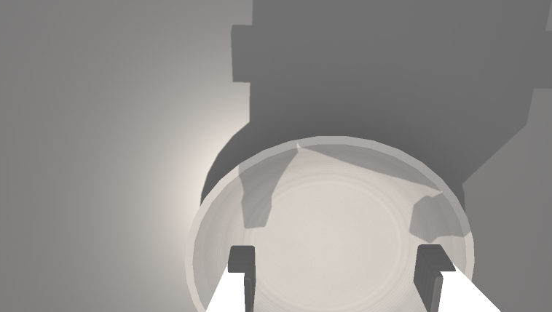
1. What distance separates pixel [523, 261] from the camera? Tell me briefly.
The depth of pixel [523, 261] is 7.1 inches.
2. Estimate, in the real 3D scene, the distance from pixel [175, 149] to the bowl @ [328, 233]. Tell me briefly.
The real-world distance between pixel [175, 149] and the bowl @ [328, 233] is approximately 2.8 inches.
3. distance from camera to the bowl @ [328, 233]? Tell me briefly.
The bowl @ [328, 233] sits 6.9 inches from the camera.
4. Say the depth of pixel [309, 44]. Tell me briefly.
The z-distance from the camera to pixel [309, 44] is 6.1 inches.
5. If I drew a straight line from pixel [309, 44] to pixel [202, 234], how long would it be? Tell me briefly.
The real-world distance between pixel [309, 44] and pixel [202, 234] is approximately 3.3 inches.
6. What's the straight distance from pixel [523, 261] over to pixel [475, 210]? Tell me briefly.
A string stretched from pixel [523, 261] to pixel [475, 210] would measure 1.4 inches.
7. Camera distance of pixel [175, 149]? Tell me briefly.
The distance from the camera to pixel [175, 149] is 6.7 inches.
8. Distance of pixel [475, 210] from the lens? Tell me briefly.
The camera is separated from pixel [475, 210] by 6.8 inches.
